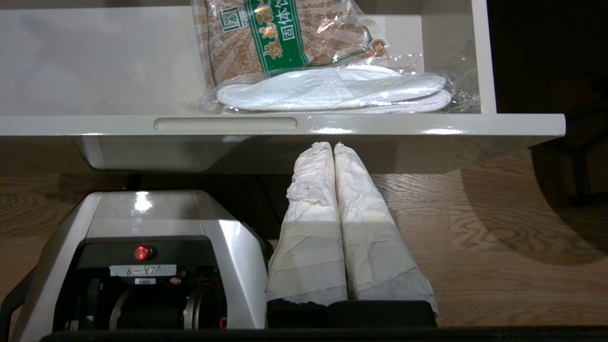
distant one of point (327,42), point (395,187) = Point (395,187).
distant one of point (237,161), point (517,25) = Point (517,25).
point (440,53) depth estimate = 41.8 cm.
distance camera to point (36,201) = 87.1 cm.
depth reading for point (161,202) = 60.7 cm.
distance between point (440,53) and point (517,25) = 73.4 cm.
est. distance point (161,202) to point (395,187) = 58.2 cm.
